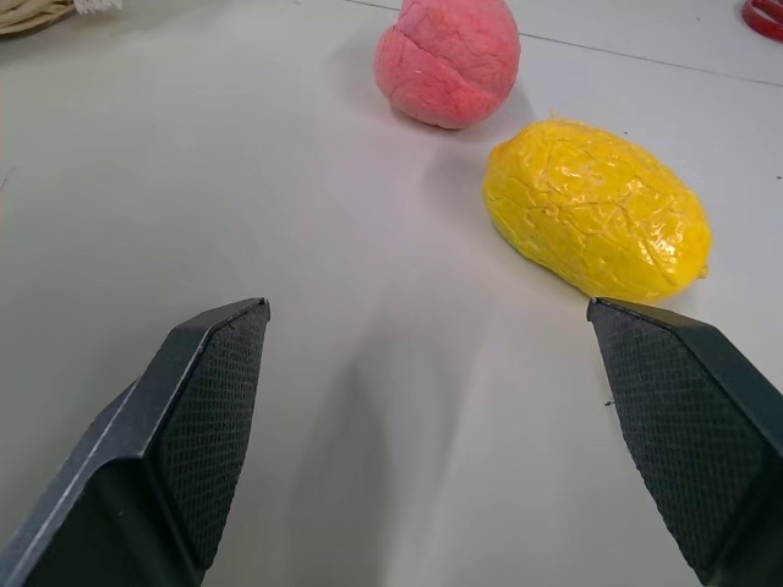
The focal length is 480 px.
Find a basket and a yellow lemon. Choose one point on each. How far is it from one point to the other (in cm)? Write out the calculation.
Basket: at (28, 21), depth: about 21.7 cm
Yellow lemon: at (578, 196), depth: about 15.0 cm
Gap across the image: about 24.1 cm
Depth gap = 21.7 - 15.0 = 6.7 cm
Distance = sqrt(gap across the image^2 + depth gap^2) = sqrt(24.1^2 + 6.7^2) = 25.0 cm
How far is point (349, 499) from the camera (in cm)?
11.4
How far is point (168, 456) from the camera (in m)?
0.060
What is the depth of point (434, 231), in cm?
18.0
